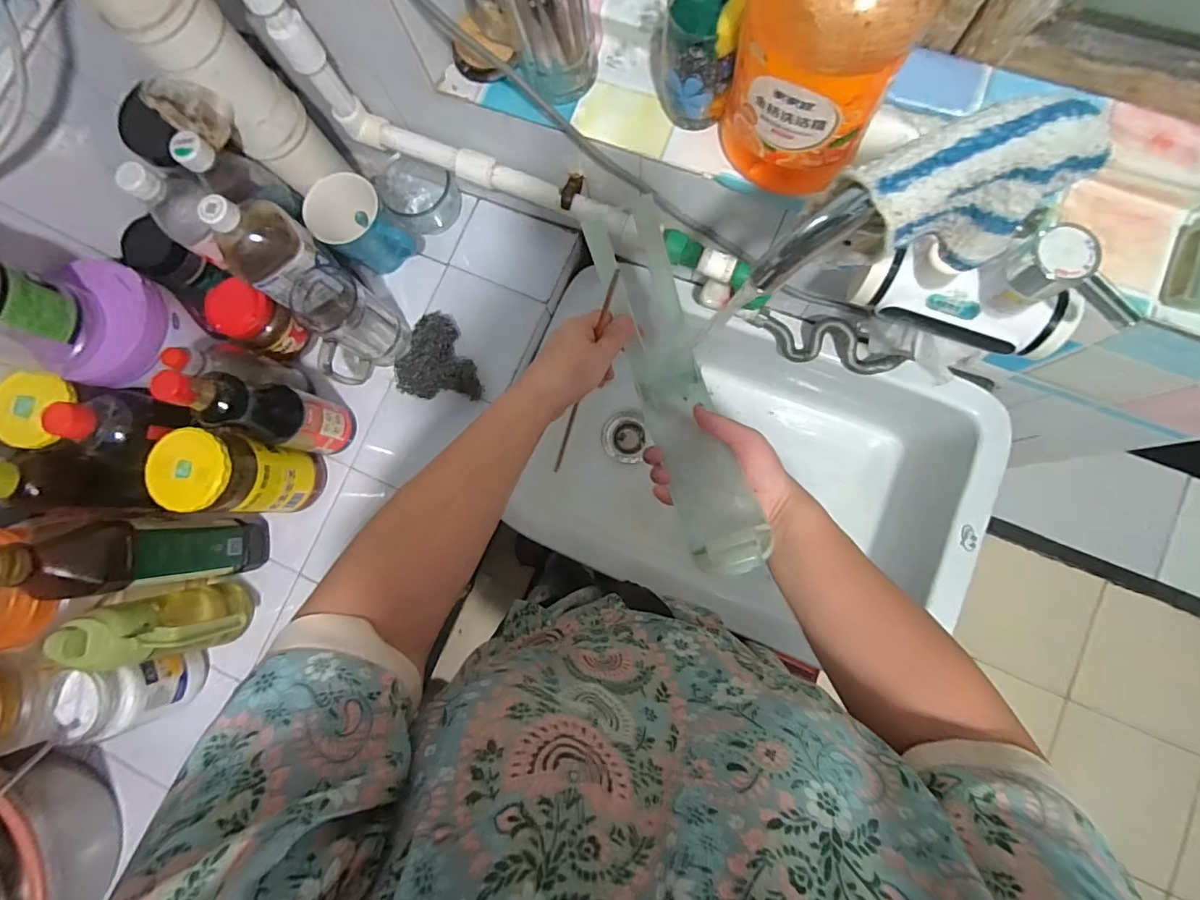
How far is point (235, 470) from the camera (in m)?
0.548
